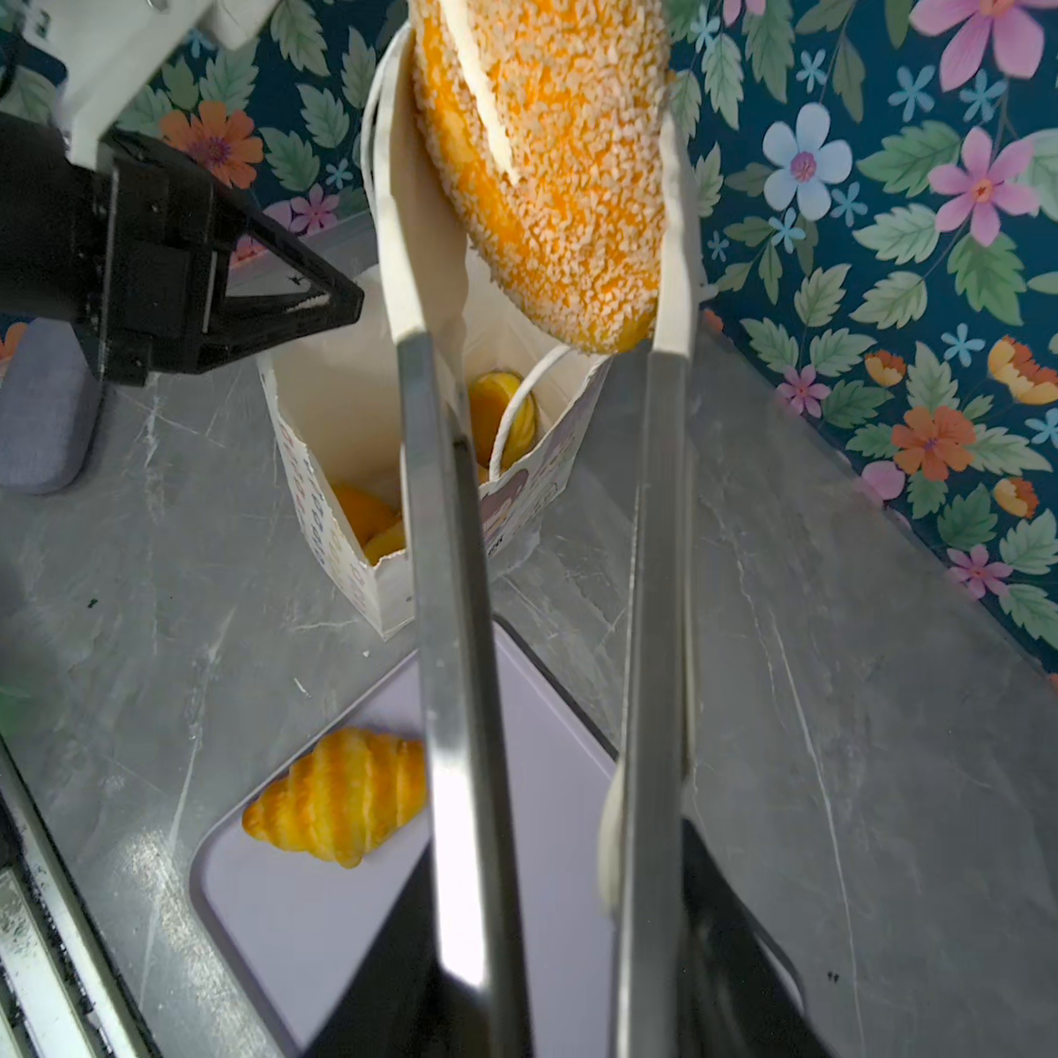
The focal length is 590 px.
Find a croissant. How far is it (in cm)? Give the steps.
Position in the image: (353, 791)
Edges: (306, 755), (381, 843)
Apparent span = sqrt((381 - 306)^2 + (843 - 755)^2) = 116 px
Actual span: about 7.6 cm
Distance = focal length * actual span / apparent span = 590 * 7.6 / 116 = 38.7 cm
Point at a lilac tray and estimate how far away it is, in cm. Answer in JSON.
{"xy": [294, 912], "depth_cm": 40.4}
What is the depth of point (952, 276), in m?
0.489
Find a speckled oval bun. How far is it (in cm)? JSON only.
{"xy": [559, 211], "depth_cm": 11.4}
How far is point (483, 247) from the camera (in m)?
0.123
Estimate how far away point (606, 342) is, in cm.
12.6
